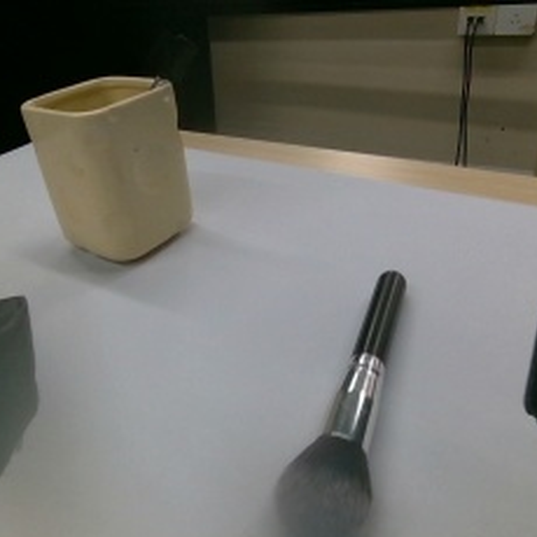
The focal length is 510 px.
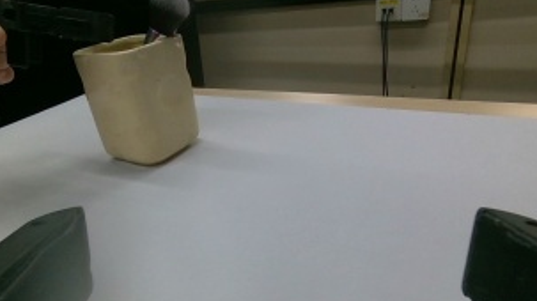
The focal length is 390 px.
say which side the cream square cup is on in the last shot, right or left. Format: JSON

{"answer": "left"}

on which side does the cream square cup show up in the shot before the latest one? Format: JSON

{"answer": "left"}

